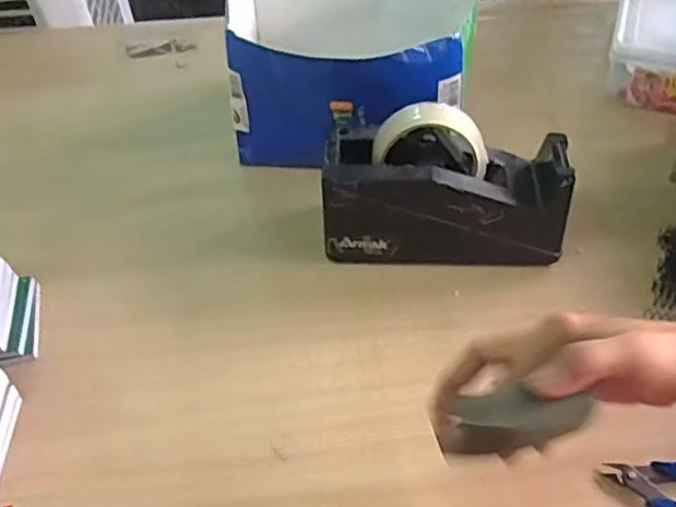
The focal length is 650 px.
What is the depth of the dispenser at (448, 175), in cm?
55.5
